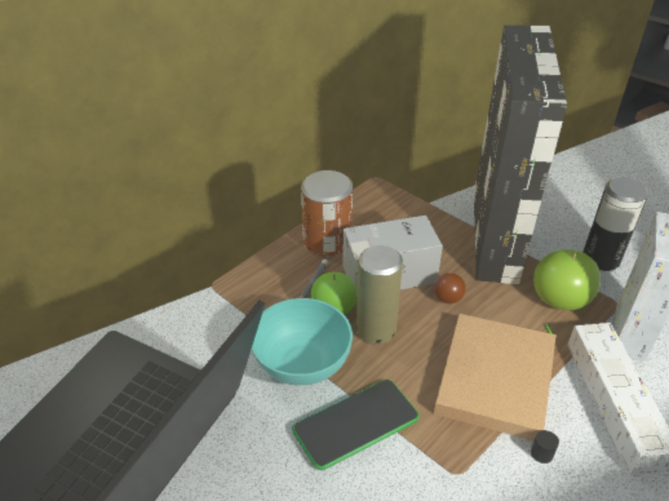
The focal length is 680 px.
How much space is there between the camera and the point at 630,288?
2.874 ft

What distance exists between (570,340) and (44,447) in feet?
2.173

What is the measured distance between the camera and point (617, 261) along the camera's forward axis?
0.988 m

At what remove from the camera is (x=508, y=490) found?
0.748m

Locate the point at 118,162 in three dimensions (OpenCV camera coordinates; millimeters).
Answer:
(-361, -147, 1119)

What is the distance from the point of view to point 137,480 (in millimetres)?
601

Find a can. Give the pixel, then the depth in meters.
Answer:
(379,293), 0.832 meters

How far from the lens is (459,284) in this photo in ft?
3.048

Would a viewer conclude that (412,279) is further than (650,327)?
Yes

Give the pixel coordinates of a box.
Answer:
[403, 239]

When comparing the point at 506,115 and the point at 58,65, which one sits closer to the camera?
the point at 506,115

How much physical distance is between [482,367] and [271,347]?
0.870ft

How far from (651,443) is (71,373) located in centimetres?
68.6

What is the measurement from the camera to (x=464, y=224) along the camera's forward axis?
3.556 ft

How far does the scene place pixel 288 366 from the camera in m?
0.867

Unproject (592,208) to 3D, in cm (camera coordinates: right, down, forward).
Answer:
(40.6, -6.5, 111.4)

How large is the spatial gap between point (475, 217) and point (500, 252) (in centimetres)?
13.5

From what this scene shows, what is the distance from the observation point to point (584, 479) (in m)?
0.759
